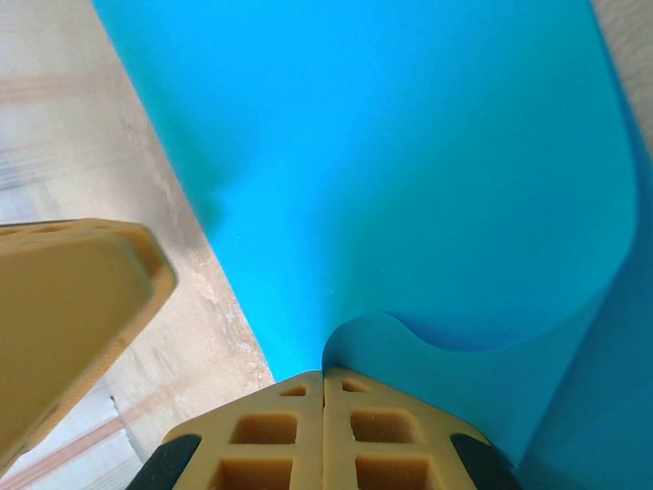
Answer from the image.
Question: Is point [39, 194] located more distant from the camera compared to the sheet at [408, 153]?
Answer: yep

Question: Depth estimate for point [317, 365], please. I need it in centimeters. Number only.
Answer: 9.5

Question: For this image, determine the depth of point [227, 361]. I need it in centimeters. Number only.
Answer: 14.6

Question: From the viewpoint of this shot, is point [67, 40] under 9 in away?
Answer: yep

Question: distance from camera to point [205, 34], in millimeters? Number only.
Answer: 78

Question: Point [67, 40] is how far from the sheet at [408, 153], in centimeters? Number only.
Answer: 15.8

